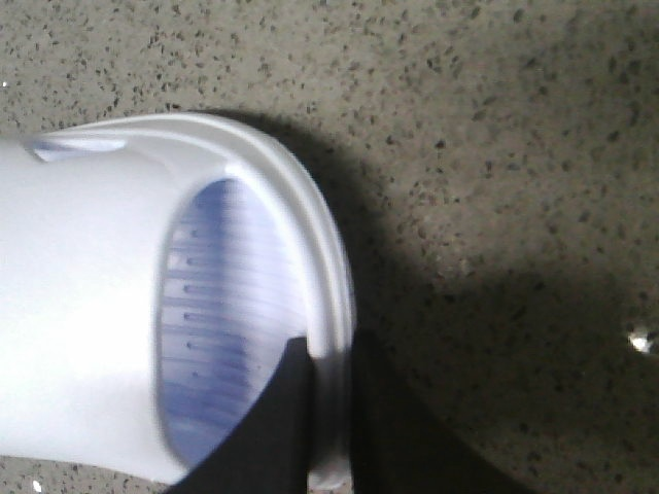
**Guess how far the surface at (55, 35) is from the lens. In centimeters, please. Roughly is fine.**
About 19 cm.

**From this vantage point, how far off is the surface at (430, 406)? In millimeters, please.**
About 136 mm.

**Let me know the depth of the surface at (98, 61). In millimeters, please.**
About 185 mm.

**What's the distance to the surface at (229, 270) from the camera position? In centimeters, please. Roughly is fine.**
About 14 cm.

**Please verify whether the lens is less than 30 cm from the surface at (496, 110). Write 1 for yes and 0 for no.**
1

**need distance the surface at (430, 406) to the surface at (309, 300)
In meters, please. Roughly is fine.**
About 0.05 m.

